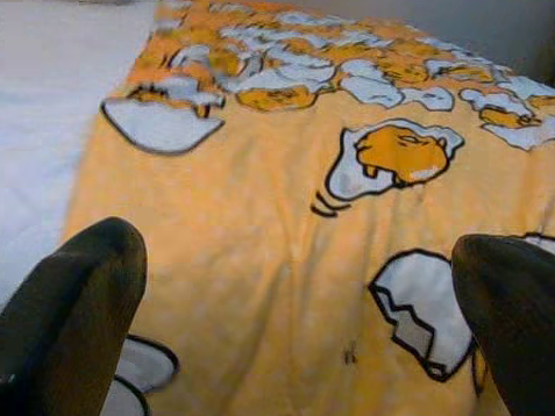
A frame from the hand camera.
<question>Is the spot at x=63, y=109 at a shallower depth than the spot at x=513, y=115?</question>
<answer>yes</answer>
<question>Does the spot at x=325, y=145 appear closer to the camera than the spot at x=50, y=260 in this picture?</question>
<answer>no</answer>
<question>Work out how far the spot at x=435, y=97 is from the camera's viewpoint. Use centimeters.</question>
<answer>77.9</answer>
<question>i need the depth for the spot at x=196, y=73
Use centimeters.</question>
<answer>73.5</answer>
<question>Estimate depth: the spot at x=87, y=279. Use centimeters.</question>
<answer>7.2</answer>
<question>Compute the norm of the vector from the spot at x=196, y=73 to the spot at x=435, y=97. Use centimeters.</question>
<answer>39.0</answer>
